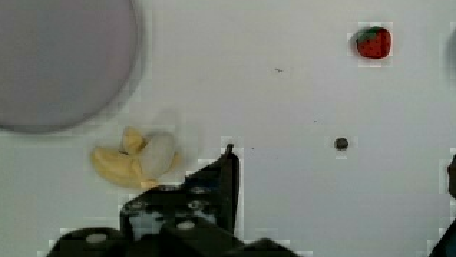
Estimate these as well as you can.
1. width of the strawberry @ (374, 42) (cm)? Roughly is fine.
4 cm.
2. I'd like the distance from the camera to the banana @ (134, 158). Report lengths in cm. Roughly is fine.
49 cm.
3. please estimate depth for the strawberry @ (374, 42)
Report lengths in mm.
508 mm.
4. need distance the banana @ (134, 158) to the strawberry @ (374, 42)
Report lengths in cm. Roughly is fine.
30 cm.
